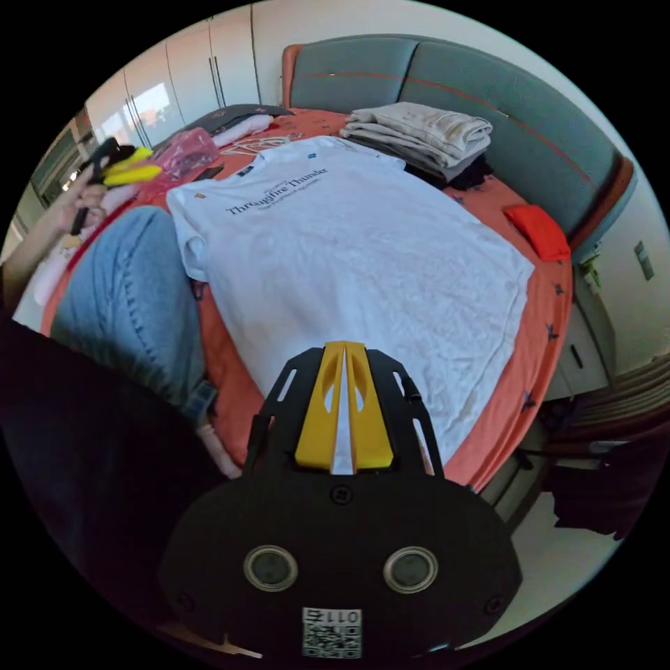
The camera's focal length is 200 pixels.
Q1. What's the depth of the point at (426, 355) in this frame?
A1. 21.4 cm

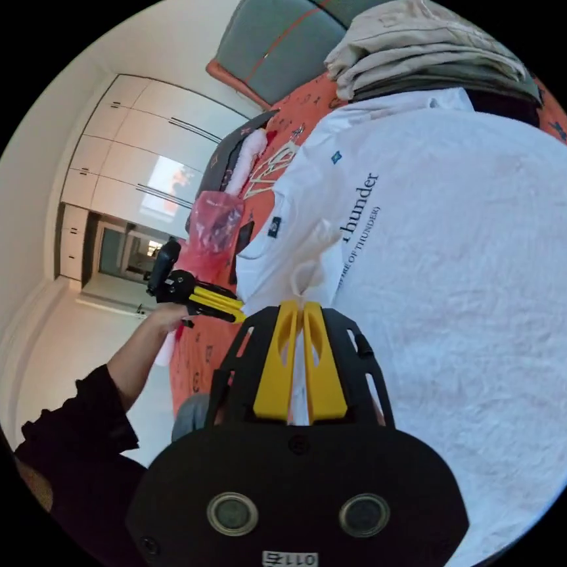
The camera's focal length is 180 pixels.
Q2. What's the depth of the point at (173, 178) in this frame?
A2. 174.9 cm

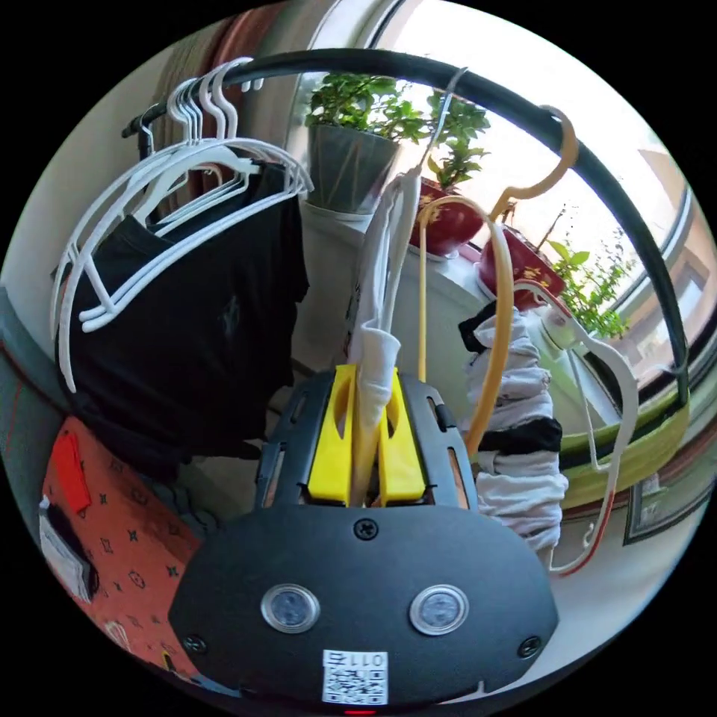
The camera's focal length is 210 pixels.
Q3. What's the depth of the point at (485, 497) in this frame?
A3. 23.9 cm

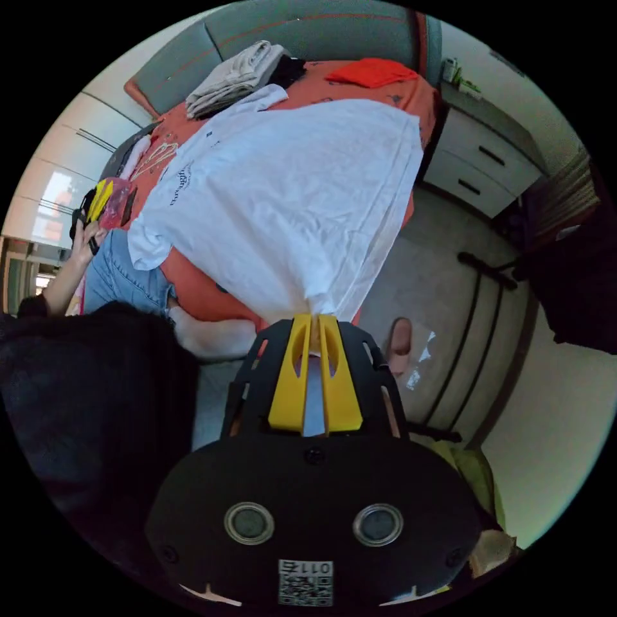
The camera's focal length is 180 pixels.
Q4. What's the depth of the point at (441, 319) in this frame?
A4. 69.8 cm

